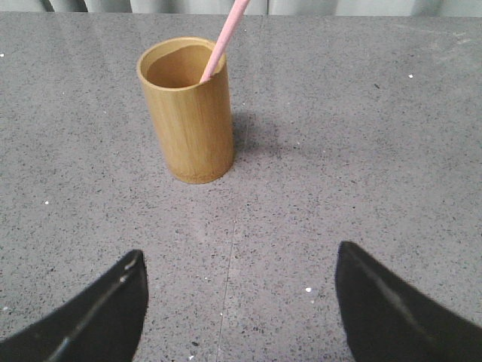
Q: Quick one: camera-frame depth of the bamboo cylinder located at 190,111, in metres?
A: 0.323
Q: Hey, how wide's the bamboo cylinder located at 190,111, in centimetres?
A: 7.5
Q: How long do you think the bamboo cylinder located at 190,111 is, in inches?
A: 5.8
